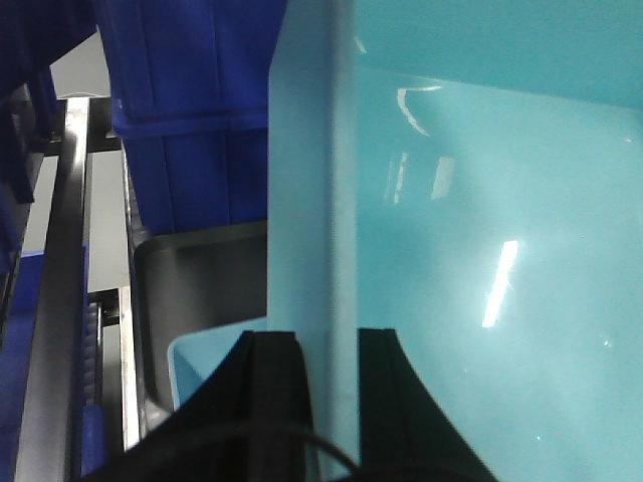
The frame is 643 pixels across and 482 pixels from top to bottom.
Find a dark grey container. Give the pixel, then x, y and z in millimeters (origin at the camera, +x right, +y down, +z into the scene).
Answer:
[200, 291], at (-123, 82, 562)

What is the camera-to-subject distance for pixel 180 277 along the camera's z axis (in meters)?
0.575

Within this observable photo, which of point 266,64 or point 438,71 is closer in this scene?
point 438,71

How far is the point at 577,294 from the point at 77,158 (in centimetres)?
70.1

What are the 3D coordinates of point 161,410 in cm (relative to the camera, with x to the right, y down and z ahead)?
(-13.2, 17.1, 44.7)

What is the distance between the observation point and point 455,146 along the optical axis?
235mm

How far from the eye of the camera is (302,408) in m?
0.097

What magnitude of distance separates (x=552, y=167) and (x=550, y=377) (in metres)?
0.096

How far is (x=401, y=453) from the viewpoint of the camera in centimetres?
7.5

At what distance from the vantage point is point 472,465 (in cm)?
7.4

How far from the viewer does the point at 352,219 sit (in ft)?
0.376

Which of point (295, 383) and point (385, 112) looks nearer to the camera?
point (295, 383)

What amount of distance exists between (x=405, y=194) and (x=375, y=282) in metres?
0.044

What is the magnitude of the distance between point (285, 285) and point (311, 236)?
36 millimetres

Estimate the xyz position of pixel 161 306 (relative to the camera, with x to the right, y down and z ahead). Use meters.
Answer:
(-0.162, 0.096, 0.544)

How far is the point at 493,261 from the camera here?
222 mm

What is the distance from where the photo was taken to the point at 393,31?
0.751ft

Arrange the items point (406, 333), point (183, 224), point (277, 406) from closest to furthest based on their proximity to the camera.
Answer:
point (277, 406) < point (406, 333) < point (183, 224)
